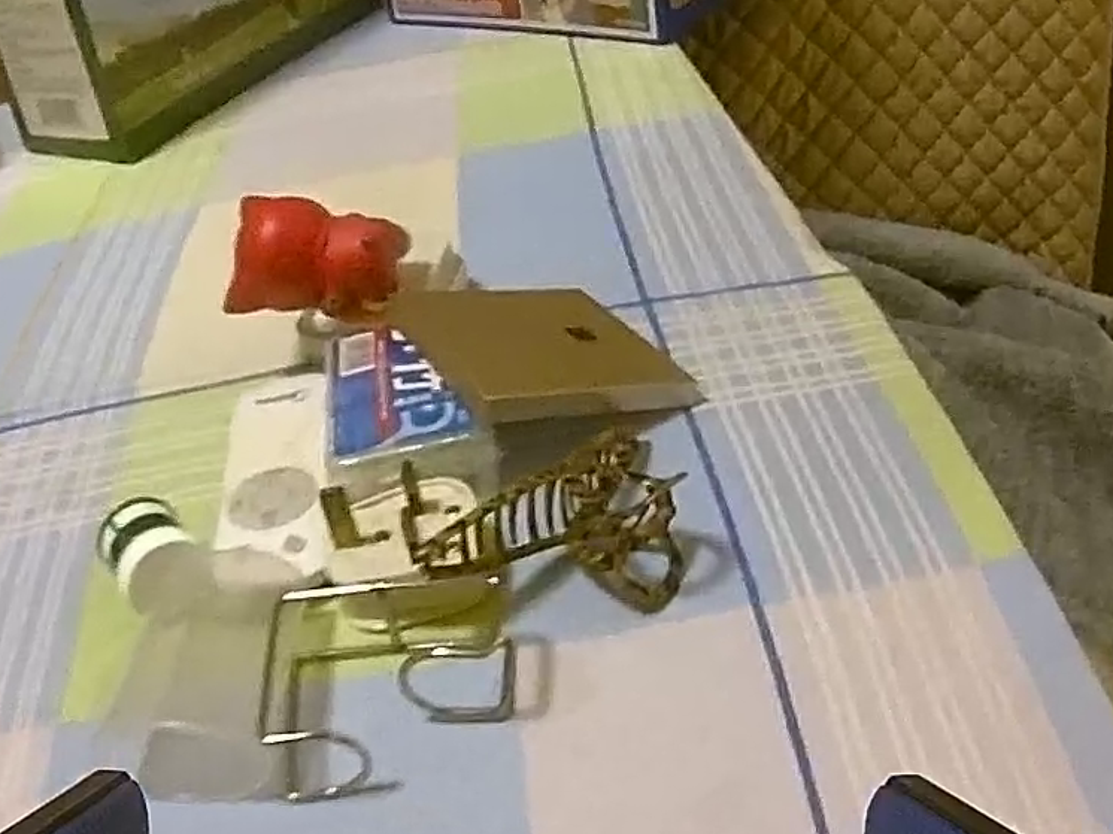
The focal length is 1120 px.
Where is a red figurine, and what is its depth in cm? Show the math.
Location: (305, 254)
Endpoints: (234, 253), (403, 258)
Size in pixels = √((403 − 234)² + (258 − 253)²) = 169 px
Physical size ≈ 6.7 cm
Distance = focal length × physical size ÷ size in pixels = 1120 × 6.7 ÷ 169 = 44.4 cm
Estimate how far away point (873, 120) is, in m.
0.815
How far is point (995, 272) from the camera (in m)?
0.832
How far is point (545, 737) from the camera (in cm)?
31.1
